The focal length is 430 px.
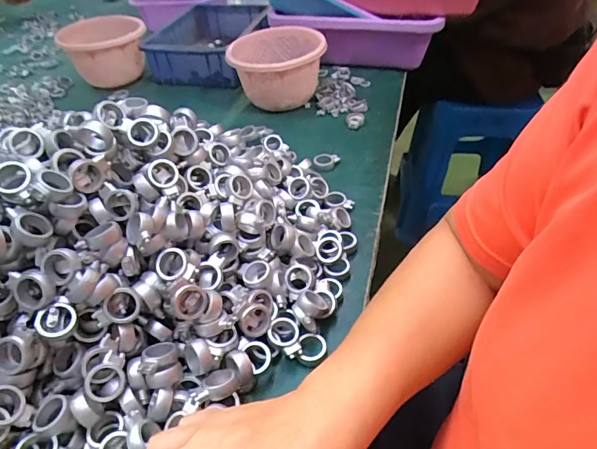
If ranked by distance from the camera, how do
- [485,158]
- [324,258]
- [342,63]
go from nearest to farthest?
1. [324,258]
2. [342,63]
3. [485,158]

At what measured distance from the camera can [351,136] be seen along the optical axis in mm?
573

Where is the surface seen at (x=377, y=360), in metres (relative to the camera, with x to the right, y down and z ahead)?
(0.050, 0.086, 0.269)

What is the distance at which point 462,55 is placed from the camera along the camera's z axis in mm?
893

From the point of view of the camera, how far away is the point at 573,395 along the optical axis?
18.5 cm

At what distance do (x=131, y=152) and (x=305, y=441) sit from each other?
0.284 meters

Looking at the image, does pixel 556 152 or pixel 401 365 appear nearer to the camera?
pixel 556 152

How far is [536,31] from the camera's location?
2.865 ft

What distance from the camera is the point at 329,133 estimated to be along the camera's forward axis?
1.887 feet

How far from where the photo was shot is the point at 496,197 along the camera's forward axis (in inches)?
10.96

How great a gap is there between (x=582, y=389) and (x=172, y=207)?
298 mm

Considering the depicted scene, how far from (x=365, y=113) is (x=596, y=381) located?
478 mm

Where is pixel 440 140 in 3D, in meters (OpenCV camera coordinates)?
(0.369, -0.219, 1.105)

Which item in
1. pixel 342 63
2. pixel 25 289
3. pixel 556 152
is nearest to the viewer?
pixel 556 152

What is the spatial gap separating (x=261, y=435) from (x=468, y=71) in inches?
36.53

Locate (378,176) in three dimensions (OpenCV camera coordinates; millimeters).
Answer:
(97, -58, 517)

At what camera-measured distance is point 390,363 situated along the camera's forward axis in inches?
10.55

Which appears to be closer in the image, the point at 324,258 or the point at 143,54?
the point at 324,258

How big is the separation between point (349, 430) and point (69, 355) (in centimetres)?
21.9

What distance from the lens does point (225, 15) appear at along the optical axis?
2.467 feet

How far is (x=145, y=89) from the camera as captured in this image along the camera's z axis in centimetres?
74.1

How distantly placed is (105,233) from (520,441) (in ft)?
0.967

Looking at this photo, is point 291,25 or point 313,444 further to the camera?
point 291,25
